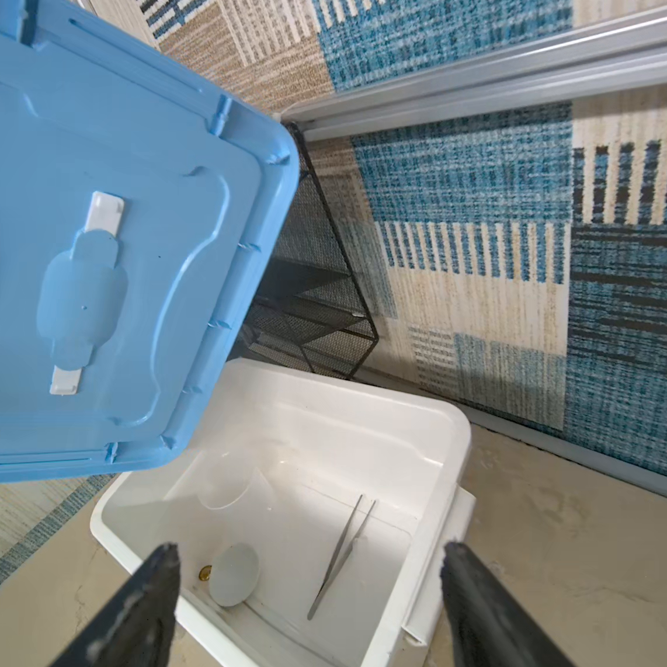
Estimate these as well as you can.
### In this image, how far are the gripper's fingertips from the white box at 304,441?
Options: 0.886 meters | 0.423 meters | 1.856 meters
0.423 meters

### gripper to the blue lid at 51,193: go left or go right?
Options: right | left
left

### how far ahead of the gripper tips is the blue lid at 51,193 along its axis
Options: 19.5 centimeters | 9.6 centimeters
19.5 centimeters

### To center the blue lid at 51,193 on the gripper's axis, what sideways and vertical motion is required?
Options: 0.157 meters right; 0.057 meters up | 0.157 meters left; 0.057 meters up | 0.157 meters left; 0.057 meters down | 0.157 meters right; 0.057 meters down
0.157 meters left; 0.057 meters up

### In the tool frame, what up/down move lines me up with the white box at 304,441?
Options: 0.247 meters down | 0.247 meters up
0.247 meters down

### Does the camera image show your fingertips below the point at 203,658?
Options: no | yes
no

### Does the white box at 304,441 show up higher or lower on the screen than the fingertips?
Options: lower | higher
higher

